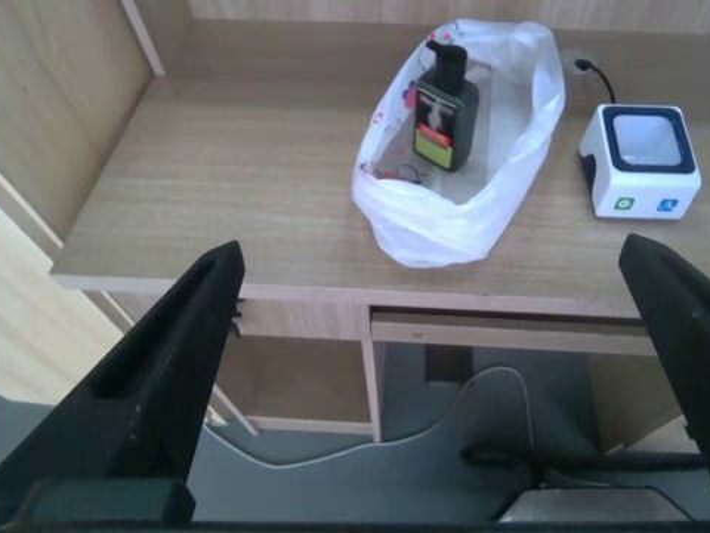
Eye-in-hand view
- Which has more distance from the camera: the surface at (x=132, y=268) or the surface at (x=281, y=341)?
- The surface at (x=281, y=341)
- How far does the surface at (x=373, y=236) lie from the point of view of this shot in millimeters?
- About 517 mm
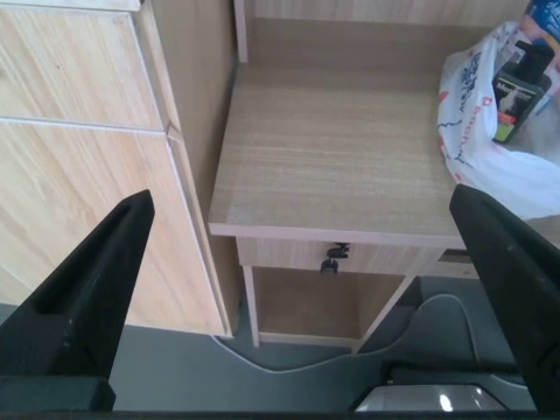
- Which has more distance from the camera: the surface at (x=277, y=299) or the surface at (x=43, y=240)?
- The surface at (x=277, y=299)
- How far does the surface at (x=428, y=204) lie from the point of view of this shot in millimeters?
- About 509 mm
